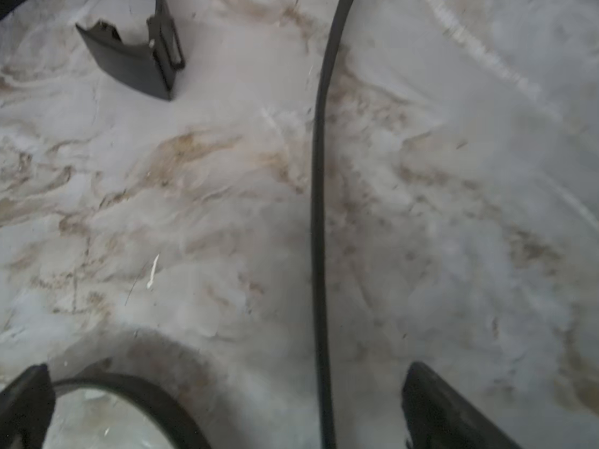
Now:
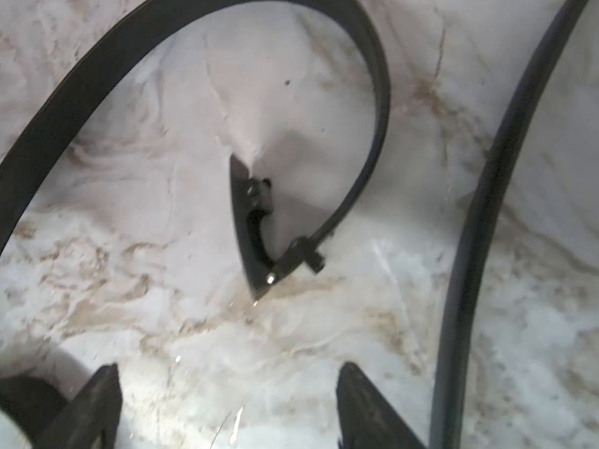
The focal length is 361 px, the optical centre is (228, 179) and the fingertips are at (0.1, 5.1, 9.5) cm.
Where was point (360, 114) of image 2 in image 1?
[247, 29]
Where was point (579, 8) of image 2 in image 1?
out of view
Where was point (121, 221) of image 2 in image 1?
[46, 127]
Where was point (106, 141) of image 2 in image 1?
[36, 69]
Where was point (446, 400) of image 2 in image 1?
[320, 198]
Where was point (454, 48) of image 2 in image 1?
out of view
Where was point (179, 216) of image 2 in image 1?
[102, 115]
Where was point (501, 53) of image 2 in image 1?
out of view
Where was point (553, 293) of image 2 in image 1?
[384, 120]
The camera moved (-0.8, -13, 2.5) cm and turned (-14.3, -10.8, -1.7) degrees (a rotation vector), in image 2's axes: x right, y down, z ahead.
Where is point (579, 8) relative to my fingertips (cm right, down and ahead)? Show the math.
In image 1: out of view, so can't triangulate
Depth by eye: about 16.4 cm
Right of the camera: about 16.0 cm
Down from the camera: about -7.3 cm
Offset = (right, down, depth) - fingertips = (16.0, -7.3, 16.4) - (0.1, 5.1, 9.5) = (15.9, -12.4, 6.9) cm
If I closed now, would that point be between the fingertips? no
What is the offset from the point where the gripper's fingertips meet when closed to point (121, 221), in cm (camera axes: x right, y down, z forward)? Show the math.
In image 1: (46, 127)
Lens distortion: small
With the camera's turn undone = (46, 127) rotated by (14.3, 10.8, 1.7) degrees = (119, 33)
Disparity in y = 33 - 221 = -188 px
Pixels from centre = 33 - 179 = -146 px
Depth = (focal length * move down - pixels from centre * move ahead) / disparity = (361 * (-13) - (-146) * 2.5) / (-188) = (-4693 - (-365)) / (-188) = -4328 / (-188) = 23.0 cm
Right of the camera: about -6.8 cm
Down from the camera: about 2.5 cm
Offset = (right, down, depth) - fingertips = (-6.8, 2.5, 23.0) - (0.1, 5.1, 9.5) = (-6.9, -2.6, 13.5) cm
If I closed now, would that point be between the fingertips? no
